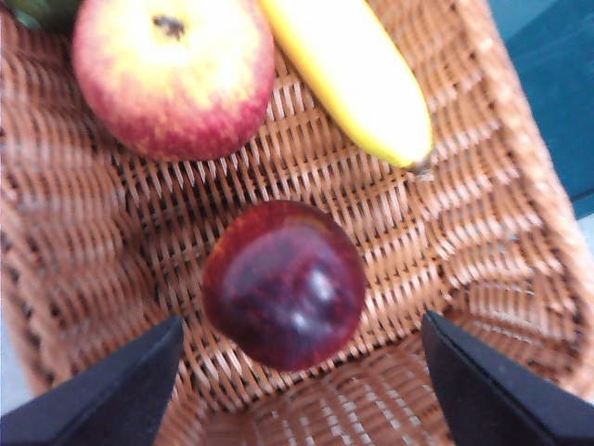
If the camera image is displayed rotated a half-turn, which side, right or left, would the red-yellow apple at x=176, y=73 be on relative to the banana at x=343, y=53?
Right

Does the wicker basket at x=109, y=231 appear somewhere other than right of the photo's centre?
Yes

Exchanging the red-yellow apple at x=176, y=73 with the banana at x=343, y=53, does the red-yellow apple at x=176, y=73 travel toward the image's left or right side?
Right

